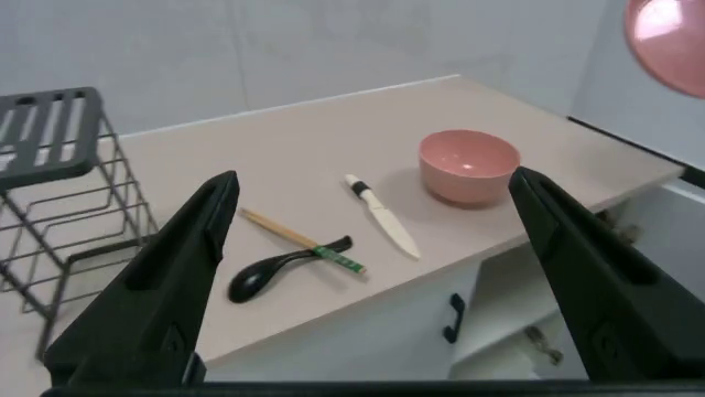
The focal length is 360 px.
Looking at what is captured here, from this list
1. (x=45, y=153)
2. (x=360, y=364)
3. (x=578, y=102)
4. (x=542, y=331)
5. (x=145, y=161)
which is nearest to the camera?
(x=45, y=153)

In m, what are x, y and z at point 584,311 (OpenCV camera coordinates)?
(0.059, 0.027, 0.089)

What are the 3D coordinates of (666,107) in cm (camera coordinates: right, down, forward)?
(94.6, -28.0, 106.3)

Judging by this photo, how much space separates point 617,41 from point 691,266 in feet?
2.74

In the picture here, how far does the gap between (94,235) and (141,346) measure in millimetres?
543

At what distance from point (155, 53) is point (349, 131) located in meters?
0.41

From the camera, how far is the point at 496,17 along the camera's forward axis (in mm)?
1031

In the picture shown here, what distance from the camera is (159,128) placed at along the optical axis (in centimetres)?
79.2

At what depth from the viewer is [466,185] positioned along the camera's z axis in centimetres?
49.1

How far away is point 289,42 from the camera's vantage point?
32.14 inches

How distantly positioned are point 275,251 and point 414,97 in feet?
2.04

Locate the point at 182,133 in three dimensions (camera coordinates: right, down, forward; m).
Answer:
(-0.357, -0.144, 0.769)

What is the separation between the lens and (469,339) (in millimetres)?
764

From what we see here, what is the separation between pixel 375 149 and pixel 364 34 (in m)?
0.36

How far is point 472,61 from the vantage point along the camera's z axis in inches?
42.43

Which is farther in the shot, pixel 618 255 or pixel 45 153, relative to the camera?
pixel 45 153

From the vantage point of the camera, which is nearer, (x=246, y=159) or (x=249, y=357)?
(x=249, y=357)

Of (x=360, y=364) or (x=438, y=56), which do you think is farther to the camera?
(x=438, y=56)

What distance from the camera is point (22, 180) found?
0.27 m

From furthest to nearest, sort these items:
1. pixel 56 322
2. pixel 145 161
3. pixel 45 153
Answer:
1. pixel 145 161
2. pixel 56 322
3. pixel 45 153

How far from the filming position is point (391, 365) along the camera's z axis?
0.56 m

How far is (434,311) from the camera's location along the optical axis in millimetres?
521

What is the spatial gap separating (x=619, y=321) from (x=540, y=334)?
1044 mm
